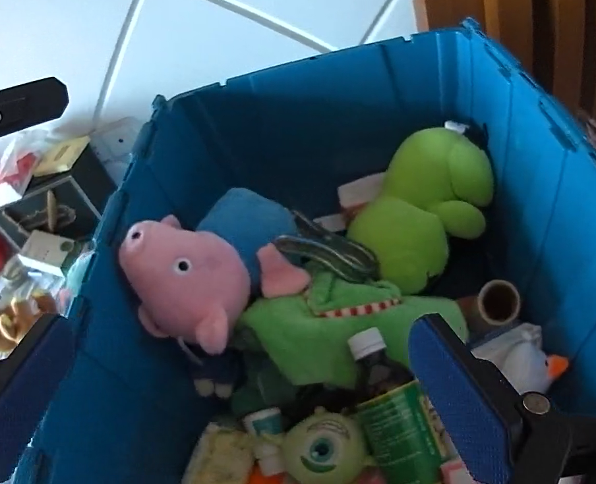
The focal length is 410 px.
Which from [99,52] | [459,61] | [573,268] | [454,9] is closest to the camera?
[573,268]

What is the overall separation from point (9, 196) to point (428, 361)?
80.0 centimetres

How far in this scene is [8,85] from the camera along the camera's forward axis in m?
0.638

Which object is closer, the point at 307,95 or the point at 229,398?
the point at 229,398

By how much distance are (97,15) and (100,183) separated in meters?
0.349

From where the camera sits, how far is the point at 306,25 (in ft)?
2.210

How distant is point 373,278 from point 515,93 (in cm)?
22.5

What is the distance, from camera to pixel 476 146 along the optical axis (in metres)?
0.415

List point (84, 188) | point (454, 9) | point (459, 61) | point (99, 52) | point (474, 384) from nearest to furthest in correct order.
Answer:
point (474, 384) < point (459, 61) < point (454, 9) < point (99, 52) < point (84, 188)

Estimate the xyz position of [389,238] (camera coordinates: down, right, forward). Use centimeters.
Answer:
(-0.3, 9.1, 40.1)

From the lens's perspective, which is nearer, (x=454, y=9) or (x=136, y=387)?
(x=136, y=387)

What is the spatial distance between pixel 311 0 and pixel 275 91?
310mm

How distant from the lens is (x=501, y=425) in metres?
0.072

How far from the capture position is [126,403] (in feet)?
0.910

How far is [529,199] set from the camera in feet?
1.102

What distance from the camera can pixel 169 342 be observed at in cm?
34.9

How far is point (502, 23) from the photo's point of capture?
553 mm

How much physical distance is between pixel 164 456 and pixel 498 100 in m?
0.456

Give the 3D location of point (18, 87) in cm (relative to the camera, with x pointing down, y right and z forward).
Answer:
(-5.9, -10.9, 12.4)

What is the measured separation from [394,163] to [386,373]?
0.247 meters

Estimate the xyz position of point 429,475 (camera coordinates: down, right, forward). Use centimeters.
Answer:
(16.5, 9.7, 24.3)

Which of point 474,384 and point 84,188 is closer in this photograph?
point 474,384

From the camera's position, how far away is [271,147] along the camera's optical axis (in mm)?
519
